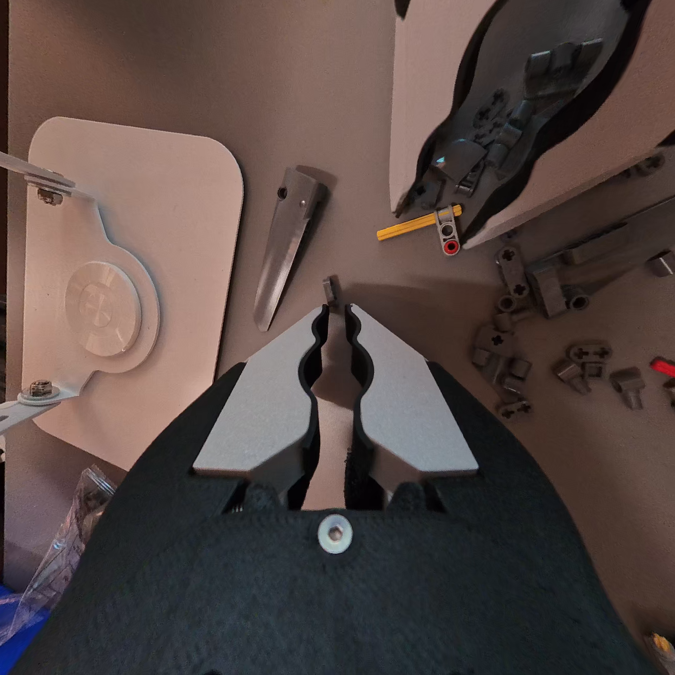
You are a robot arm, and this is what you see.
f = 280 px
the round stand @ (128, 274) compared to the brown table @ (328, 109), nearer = brown table
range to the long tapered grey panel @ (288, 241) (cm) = 15
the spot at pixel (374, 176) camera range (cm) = 14
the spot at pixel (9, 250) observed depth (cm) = 21
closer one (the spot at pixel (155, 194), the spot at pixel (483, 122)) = spot at pixel (483, 122)
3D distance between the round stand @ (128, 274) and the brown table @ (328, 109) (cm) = 15
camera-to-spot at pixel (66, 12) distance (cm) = 18
